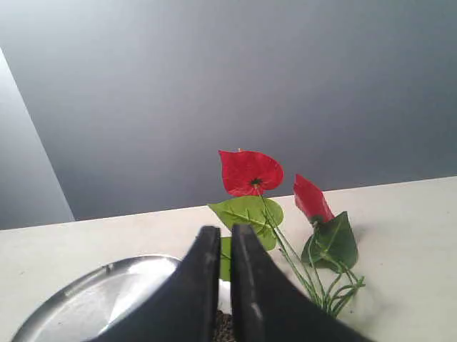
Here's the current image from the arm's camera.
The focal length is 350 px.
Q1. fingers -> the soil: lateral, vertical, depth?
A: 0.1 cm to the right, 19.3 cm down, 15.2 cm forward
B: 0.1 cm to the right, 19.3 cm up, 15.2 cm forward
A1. A

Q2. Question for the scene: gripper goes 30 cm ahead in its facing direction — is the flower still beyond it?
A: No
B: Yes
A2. B

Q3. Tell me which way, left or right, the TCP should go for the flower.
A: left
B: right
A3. B

